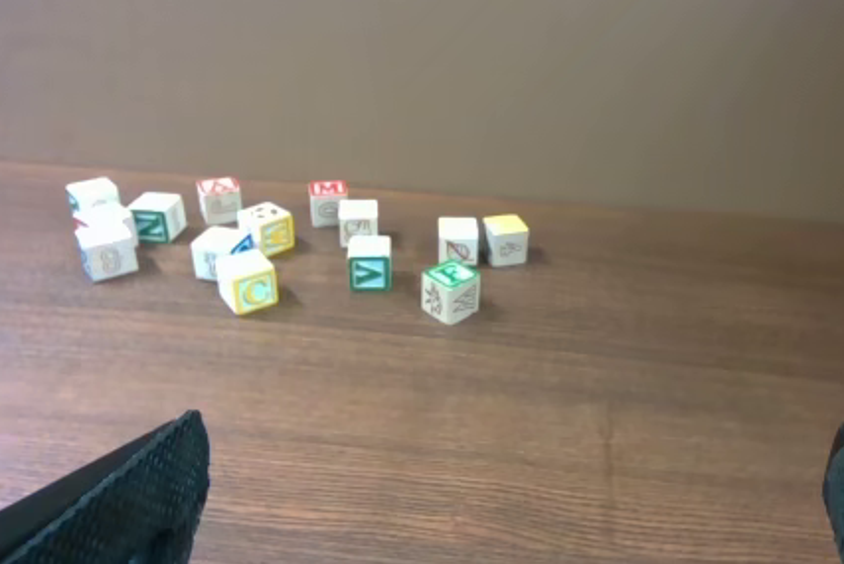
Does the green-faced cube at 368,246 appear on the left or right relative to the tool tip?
left
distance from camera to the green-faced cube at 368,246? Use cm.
47.0
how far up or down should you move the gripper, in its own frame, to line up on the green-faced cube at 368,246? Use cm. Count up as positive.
-14.2
